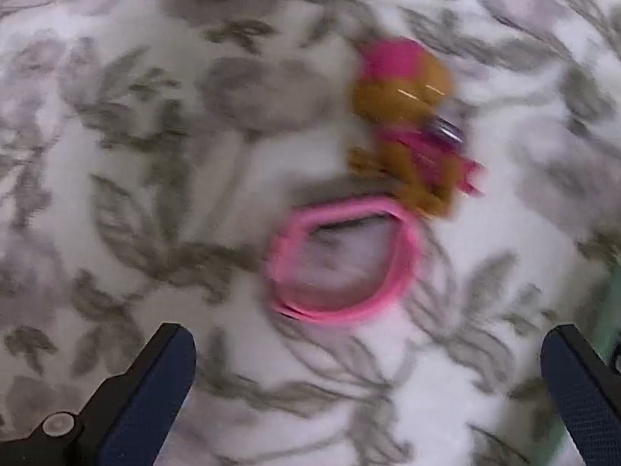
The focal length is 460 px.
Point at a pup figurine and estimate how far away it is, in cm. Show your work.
Location: (402, 85)
Edge pixels: (375, 42), (430, 215)
Size in pixels = √((430 - 375)² + (215 - 42)²) = 182 px
True size ≈ 7.8 cm
Depth = focal length × true size / size in pixels = 460 × 7.8 / 182 = 19.7 cm
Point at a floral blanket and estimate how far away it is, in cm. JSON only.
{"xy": [61, 123], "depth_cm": 21.1}
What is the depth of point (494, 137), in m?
0.216
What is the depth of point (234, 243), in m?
0.200
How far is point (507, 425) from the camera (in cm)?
18.3
